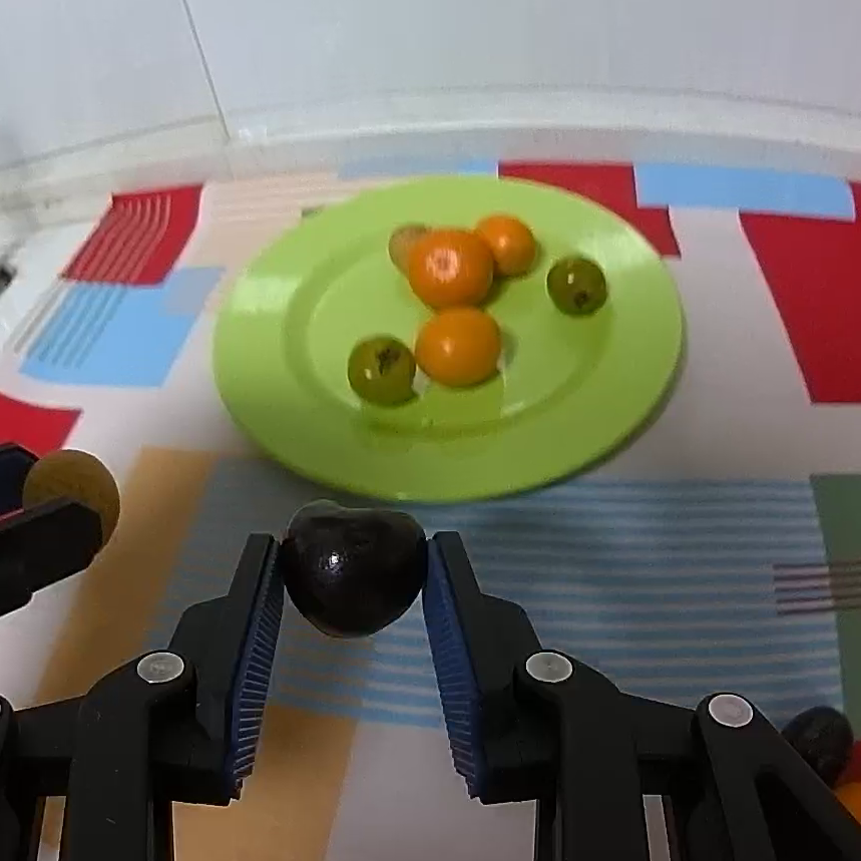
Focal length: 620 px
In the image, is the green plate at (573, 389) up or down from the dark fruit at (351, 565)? up
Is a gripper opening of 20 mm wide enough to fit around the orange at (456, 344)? no
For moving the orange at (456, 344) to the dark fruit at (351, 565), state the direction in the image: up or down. down
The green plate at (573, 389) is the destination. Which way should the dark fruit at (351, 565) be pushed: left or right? right
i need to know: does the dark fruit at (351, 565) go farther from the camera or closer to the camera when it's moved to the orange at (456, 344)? farther
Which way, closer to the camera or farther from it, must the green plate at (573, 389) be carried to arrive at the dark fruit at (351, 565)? closer
